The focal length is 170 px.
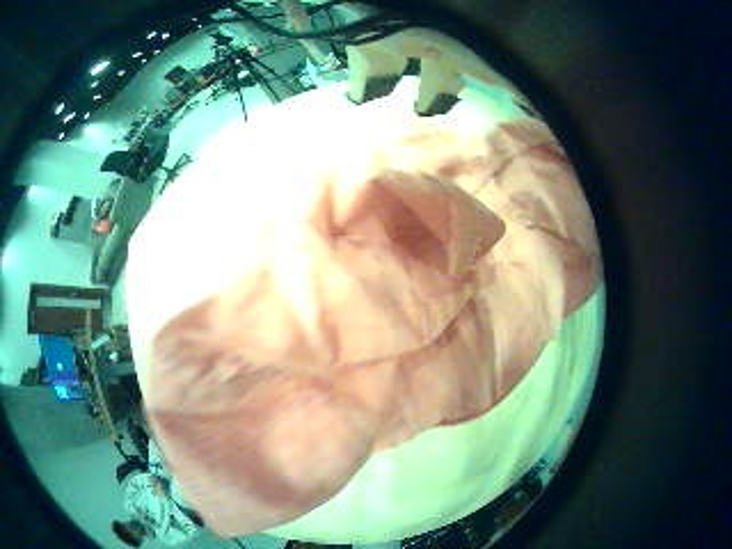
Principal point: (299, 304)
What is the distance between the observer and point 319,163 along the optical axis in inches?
5.90

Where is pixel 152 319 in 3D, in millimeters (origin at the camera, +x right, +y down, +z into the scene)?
(-257, 26, 240)

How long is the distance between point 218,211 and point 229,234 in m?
0.047

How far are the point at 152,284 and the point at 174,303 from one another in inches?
3.79

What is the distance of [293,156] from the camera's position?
6.26 inches

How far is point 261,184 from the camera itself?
0.554 feet

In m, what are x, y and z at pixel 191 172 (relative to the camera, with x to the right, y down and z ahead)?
(-0.204, -0.249, 0.235)

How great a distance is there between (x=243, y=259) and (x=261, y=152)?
0.158 metres

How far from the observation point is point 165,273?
8.94 inches

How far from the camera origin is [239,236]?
0.174 meters

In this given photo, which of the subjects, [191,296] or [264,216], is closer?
[264,216]

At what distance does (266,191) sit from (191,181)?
190 millimetres

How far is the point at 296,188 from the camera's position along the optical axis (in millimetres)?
156

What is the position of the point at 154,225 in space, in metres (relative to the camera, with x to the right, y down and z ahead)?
(-0.299, -0.164, 0.265)

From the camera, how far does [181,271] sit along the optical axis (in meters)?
0.210

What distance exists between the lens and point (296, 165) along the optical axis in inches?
6.19

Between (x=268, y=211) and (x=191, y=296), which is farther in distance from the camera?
(x=191, y=296)

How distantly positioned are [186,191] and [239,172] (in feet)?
0.417

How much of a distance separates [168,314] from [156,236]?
0.550ft

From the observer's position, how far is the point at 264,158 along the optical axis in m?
0.173
